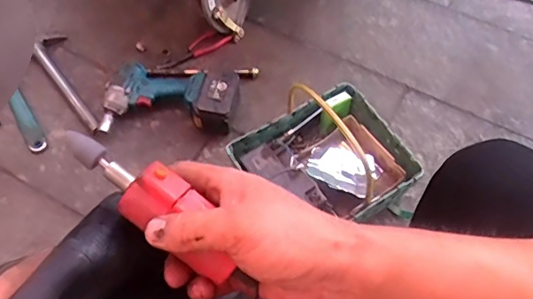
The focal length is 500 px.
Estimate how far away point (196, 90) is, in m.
0.97
